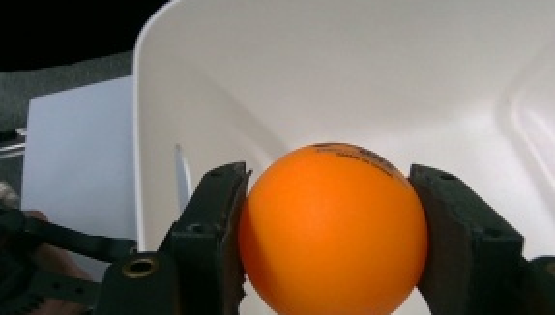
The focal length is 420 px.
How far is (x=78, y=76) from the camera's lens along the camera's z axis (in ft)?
4.00

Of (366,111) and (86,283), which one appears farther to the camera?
(366,111)

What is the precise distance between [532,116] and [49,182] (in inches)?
14.15

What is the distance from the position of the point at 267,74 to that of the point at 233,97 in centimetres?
2.4

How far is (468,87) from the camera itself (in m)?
0.29

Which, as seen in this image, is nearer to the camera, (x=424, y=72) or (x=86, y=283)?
(x=86, y=283)

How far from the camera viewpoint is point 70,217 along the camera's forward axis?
30.7 centimetres

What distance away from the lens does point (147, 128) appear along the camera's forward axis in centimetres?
15.9

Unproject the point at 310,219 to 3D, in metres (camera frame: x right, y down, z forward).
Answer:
(0.005, 0.010, 0.068)

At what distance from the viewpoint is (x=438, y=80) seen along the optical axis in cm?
27.6

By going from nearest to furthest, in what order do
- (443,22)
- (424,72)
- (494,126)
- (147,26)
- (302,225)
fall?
(302,225) < (147,26) < (443,22) < (424,72) < (494,126)

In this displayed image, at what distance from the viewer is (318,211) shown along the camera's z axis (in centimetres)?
6.8

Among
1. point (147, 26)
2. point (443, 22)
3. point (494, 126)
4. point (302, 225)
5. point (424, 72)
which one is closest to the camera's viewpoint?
point (302, 225)

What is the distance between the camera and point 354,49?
0.24m

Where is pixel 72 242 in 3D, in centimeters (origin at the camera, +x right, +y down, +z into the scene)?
(-9.0, 3.8, 18.6)

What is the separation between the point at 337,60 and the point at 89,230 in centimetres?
20.8

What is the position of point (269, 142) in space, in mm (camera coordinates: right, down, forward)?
(-5, -10, 289)

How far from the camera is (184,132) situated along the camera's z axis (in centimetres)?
20.7

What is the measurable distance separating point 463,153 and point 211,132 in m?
0.18

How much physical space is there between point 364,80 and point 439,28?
0.05 m

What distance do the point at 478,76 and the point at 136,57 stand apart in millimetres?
223

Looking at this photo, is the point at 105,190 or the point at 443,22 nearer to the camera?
the point at 443,22

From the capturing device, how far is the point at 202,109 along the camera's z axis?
227 mm
